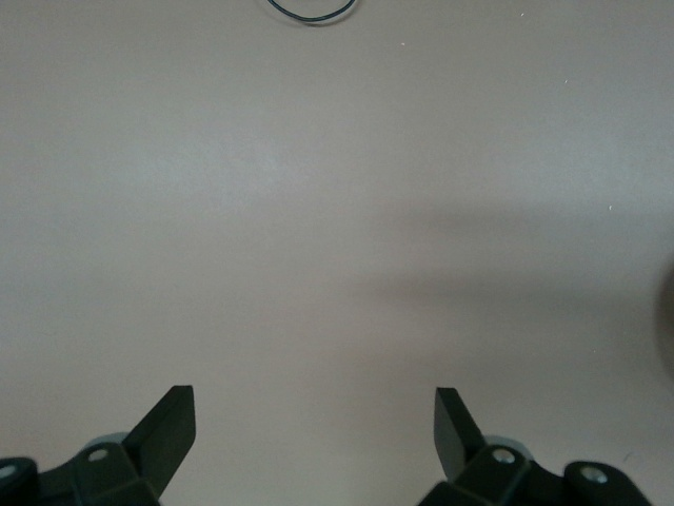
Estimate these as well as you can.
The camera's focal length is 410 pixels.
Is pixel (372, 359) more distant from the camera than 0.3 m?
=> yep
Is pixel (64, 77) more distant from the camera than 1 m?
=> nope
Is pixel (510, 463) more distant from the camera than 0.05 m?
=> yep
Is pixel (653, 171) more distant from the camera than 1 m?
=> nope
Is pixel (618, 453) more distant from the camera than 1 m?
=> nope
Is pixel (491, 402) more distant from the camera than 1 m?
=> nope
